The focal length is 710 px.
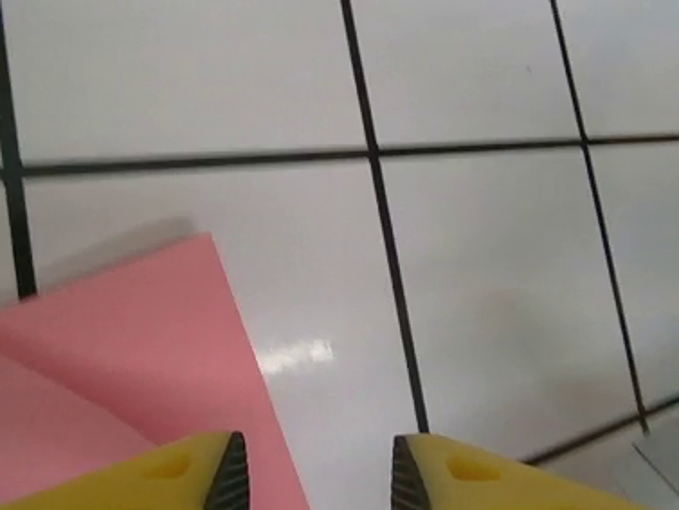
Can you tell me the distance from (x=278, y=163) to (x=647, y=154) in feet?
0.565

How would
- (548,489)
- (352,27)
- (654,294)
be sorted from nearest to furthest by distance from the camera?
1. (548,489)
2. (352,27)
3. (654,294)

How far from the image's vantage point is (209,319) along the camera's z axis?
172 mm

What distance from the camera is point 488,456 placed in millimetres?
84

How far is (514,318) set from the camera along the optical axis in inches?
9.11

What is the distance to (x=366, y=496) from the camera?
0.627 feet

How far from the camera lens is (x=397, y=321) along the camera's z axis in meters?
0.204

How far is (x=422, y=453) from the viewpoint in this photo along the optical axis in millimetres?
84

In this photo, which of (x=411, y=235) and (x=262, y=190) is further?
(x=411, y=235)

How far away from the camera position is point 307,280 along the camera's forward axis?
18.9cm

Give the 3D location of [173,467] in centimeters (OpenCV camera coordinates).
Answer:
(-1.9, 2.4, 8.1)

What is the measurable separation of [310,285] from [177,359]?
41 mm

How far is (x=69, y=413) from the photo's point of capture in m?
0.151

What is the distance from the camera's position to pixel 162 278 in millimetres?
166

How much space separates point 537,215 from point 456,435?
0.081 meters

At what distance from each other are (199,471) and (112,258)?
0.092 meters

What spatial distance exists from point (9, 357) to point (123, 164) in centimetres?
5.0

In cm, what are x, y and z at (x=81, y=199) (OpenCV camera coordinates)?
(-5.8, -1.3, 15.8)

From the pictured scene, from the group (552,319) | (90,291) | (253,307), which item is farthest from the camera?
(552,319)

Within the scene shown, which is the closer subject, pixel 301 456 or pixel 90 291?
pixel 90 291

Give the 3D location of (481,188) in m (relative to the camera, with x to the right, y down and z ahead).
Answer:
(0.046, -0.022, 0.231)

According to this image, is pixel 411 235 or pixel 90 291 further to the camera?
pixel 411 235

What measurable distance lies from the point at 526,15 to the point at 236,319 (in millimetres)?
162
